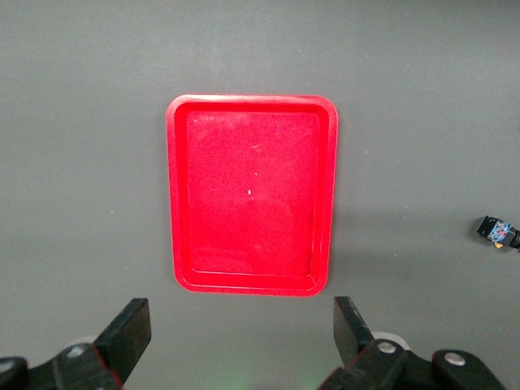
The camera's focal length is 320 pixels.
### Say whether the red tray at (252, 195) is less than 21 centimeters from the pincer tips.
No.

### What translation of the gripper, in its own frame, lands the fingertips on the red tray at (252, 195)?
0.8 centimeters left, 3.5 centimeters up, 37.3 centimeters forward.

